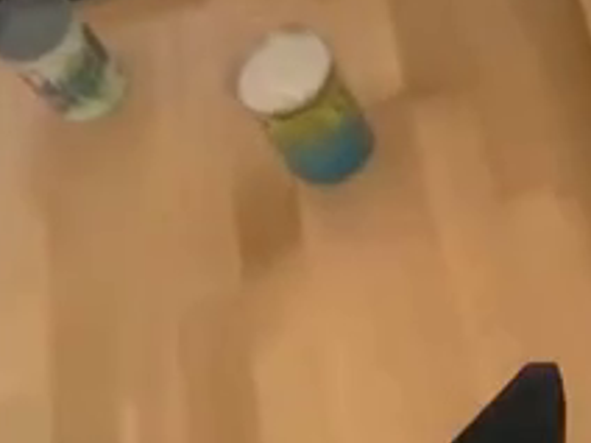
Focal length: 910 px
Could you work out the distance between pixel (302, 213) and pixel (104, 101) (cm)?
=> 19.7
Depth to pixel (302, 213), please. Measure in cm.
=> 65.9
Which one is more in the foreground, pixel (227, 374) or pixel (104, 101)?
=> pixel (227, 374)
What distance separates pixel (213, 427) from the camera (cm)?
=> 60.7
Find out if pixel (388, 335) is farther than 100 centimetres from the camera
Reply YES or NO.
=> NO.
Quick check: how far is pixel (425, 149) from pixel (227, 374) (cm)?
=> 20.7
From the camera, how far is pixel (430, 363) (cm)?
=> 57.2
